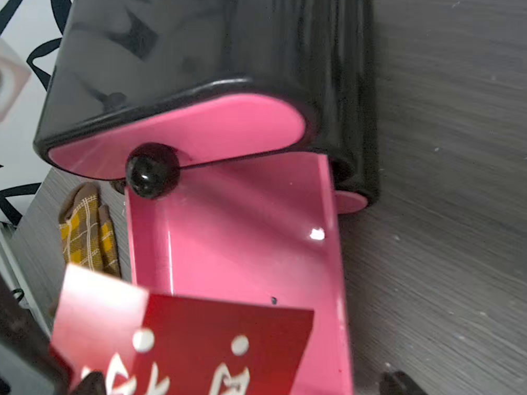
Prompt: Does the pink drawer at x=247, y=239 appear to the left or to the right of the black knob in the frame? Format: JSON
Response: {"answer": "right"}

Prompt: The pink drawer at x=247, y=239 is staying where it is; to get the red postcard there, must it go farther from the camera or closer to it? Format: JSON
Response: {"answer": "farther"}

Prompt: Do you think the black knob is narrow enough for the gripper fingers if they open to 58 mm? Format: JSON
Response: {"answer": true}

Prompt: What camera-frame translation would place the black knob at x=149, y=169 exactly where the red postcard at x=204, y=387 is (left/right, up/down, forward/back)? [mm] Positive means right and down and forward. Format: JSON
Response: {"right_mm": 36, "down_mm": 75, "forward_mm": -55}

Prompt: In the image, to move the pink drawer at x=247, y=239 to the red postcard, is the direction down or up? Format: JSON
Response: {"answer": "down"}

